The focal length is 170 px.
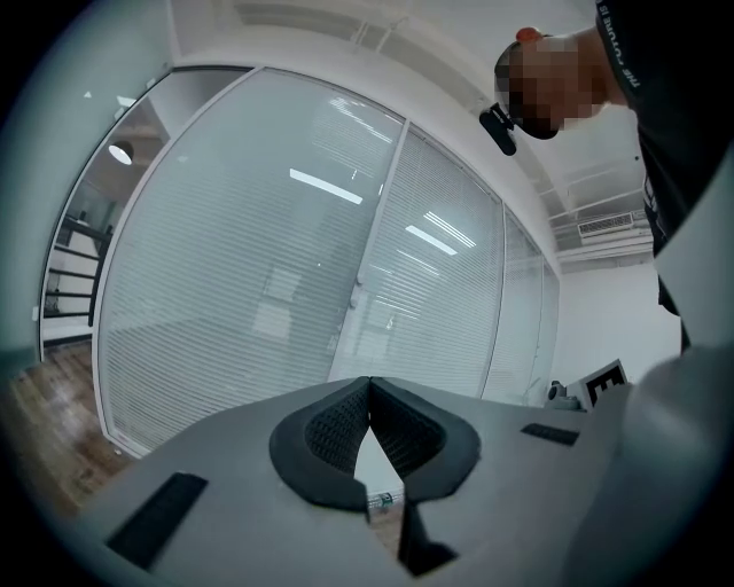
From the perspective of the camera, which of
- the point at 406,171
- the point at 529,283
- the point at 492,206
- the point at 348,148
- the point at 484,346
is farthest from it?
the point at 529,283

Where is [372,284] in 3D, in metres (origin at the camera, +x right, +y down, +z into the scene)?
(0.017, -0.033, 0.718)

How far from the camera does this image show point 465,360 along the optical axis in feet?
3.055

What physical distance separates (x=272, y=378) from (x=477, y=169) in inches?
78.74

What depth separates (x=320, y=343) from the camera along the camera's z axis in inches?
24.78

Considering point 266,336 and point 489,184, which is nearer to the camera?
point 266,336

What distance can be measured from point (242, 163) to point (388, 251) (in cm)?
74.6

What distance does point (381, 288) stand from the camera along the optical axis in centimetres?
73.5

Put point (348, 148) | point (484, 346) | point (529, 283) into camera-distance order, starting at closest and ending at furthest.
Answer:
point (348, 148) → point (484, 346) → point (529, 283)

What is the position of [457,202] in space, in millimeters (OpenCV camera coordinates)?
(585, -596, 991)

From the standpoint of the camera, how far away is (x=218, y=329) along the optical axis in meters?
0.491

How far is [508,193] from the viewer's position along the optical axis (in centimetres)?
137.9

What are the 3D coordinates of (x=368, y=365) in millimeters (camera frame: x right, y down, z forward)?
(3, 303, 693)

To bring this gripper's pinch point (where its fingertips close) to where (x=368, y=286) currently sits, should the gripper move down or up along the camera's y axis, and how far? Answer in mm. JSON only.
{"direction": "up", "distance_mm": 81}

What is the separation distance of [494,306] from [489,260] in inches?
13.09

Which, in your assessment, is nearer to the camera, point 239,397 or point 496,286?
point 239,397

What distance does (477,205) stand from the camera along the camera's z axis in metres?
1.094

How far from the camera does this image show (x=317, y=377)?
2.020 ft

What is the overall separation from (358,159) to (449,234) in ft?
2.095

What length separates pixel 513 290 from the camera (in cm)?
121.6

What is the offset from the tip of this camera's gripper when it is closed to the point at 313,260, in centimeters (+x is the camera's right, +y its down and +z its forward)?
(-21.4, -17.5, 52.6)

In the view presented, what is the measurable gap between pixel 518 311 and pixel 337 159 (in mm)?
1769

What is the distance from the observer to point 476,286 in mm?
1001

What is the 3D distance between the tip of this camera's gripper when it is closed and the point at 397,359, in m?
0.695

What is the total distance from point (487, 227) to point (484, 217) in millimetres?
83

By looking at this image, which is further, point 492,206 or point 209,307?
point 492,206

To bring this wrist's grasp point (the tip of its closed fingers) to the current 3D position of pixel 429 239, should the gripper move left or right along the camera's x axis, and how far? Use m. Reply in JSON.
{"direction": "right", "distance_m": 0.316}
